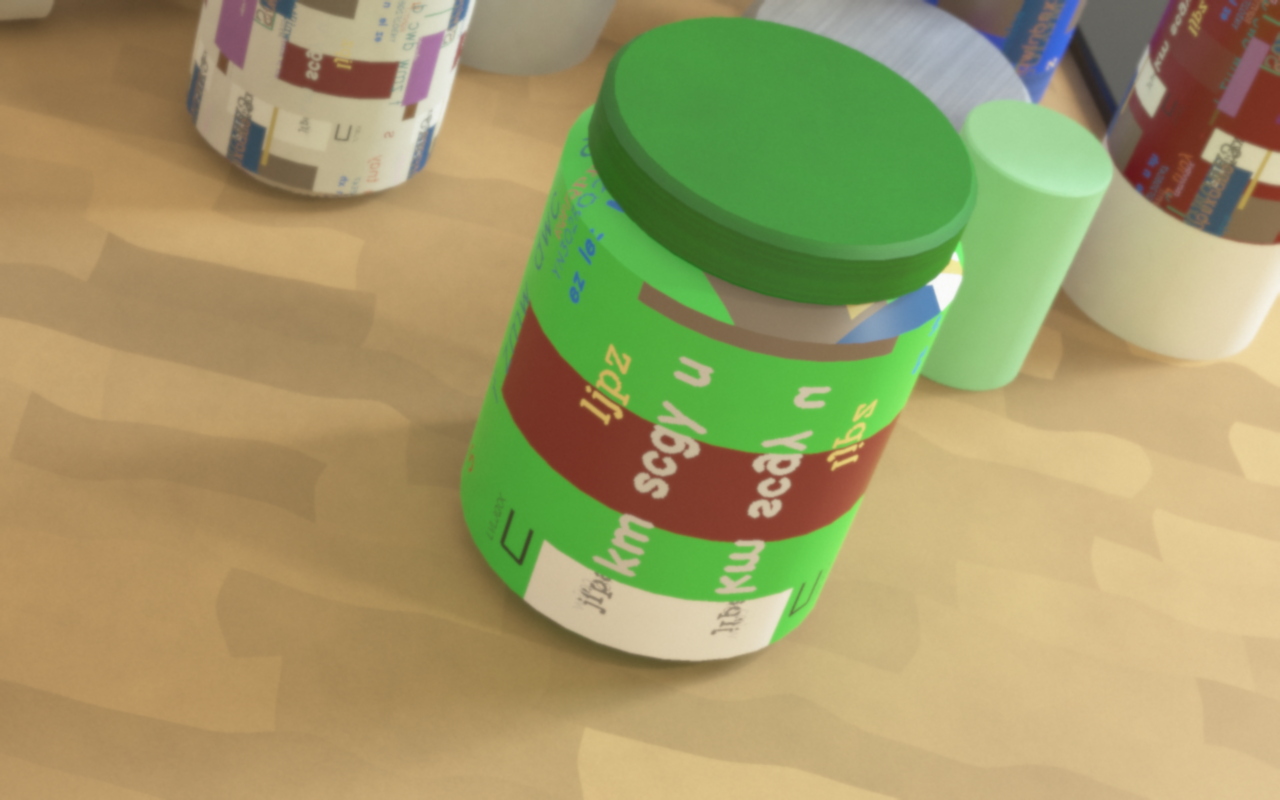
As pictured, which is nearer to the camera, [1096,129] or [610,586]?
[610,586]

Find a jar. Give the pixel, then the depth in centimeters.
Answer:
(715, 335), 50.0 centimeters

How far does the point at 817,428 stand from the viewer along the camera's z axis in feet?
1.70

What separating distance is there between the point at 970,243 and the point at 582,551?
0.15 m

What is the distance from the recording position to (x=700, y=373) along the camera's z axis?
507 mm

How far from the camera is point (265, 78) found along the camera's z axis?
626 millimetres

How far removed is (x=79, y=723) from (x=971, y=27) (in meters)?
0.36

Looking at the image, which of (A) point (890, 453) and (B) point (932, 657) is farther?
(A) point (890, 453)

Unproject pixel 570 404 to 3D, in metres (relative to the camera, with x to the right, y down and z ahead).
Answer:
(-0.014, 0.001, 0.527)

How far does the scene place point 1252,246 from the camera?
679 millimetres

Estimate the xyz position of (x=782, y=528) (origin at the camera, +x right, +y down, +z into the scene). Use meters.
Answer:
(0.029, 0.026, 0.537)

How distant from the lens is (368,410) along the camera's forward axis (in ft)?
1.96

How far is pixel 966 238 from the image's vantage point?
0.64 meters

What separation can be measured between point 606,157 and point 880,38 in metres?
0.23

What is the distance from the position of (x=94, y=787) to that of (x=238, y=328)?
0.467ft

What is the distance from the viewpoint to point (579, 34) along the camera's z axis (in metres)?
0.72

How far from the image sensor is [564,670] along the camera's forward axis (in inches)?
21.81

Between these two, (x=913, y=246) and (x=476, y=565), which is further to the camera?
(x=476, y=565)
